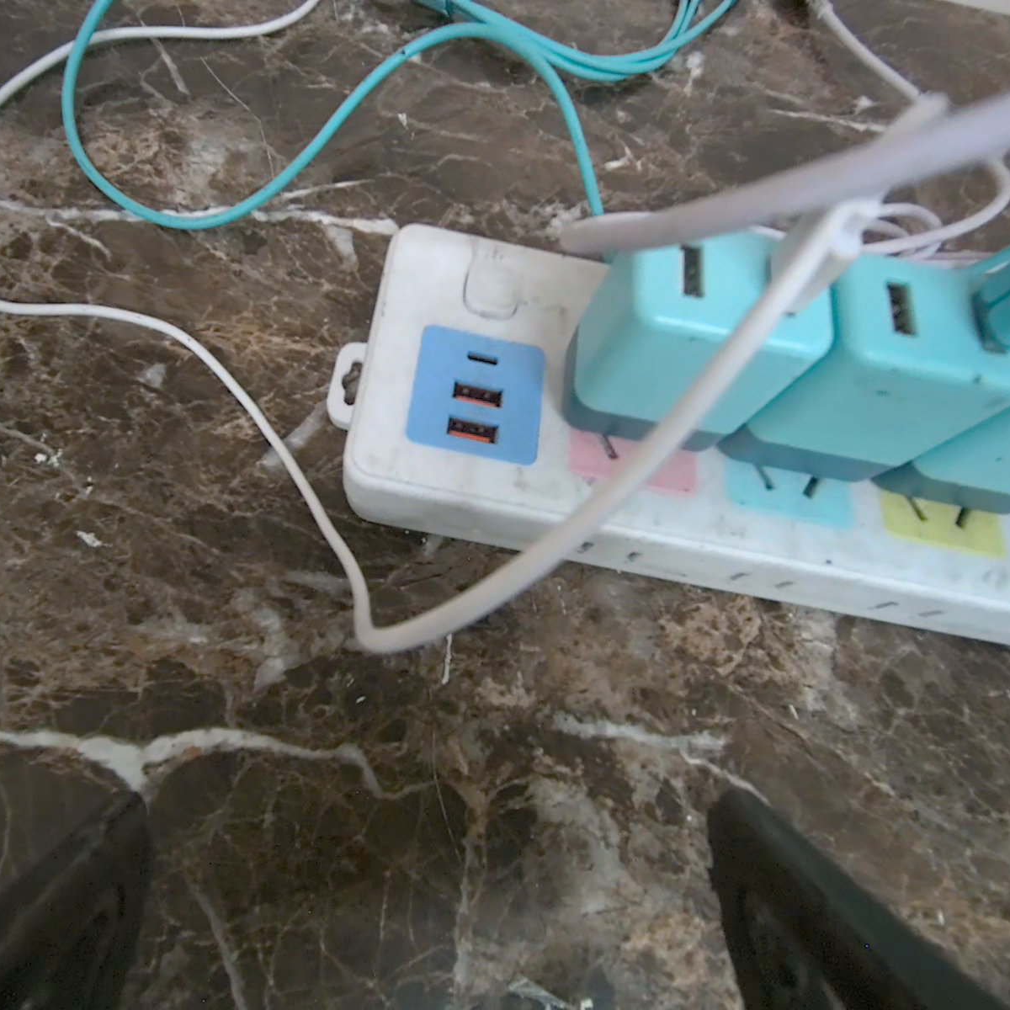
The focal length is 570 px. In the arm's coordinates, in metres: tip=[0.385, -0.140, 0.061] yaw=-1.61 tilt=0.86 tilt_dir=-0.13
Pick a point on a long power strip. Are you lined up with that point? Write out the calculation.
Long power strip: pixel (459, 471)
Spot straight below the gripper: (400, 806)
Error right in the image ~ 0.011 m
Error up in the image ~ 0.071 m
Image right, in the arm's axes = (cos(yaw), sin(yaw)) = (cos(-1.61), sin(-1.61)) = (-0.039, -0.999)
Image up, in the arm's axes = (-sin(yaw), cos(yaw)) = (0.999, -0.039)
Move = error right * image right + error up * image up = 0.011 * (-0.039, -0.999) + 0.071 * (0.999, -0.039) = (0.070, -0.014) m
Goal = tip + move = (0.385, -0.140) + (0.070, -0.014) = (0.455, -0.154) m
Length of the move = sqrt(0.070**2 + (-0.014)**2) = 0.071 m
Lined up (within 0.02 m)? 0.071 >= 0.02, so no
